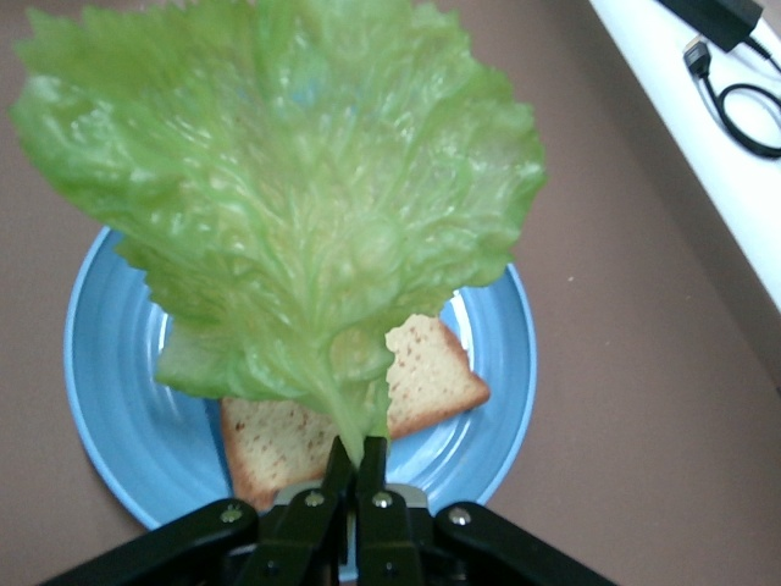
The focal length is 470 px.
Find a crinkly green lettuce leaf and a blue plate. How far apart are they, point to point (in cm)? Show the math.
Crinkly green lettuce leaf: pixel (282, 208), depth ≈ 12.4 cm
Blue plate: pixel (110, 403), depth ≈ 17.7 cm
Offset in the image plane ≈ 10.1 cm
Depth offset = 17.7 − 12.4 = 5.3 cm
Distance = √(offset in the image plane² + depth offset²) = √(10.1² + 5.3²) = 11.4 cm
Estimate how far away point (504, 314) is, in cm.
23.9
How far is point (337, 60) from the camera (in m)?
0.121
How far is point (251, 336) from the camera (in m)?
0.131
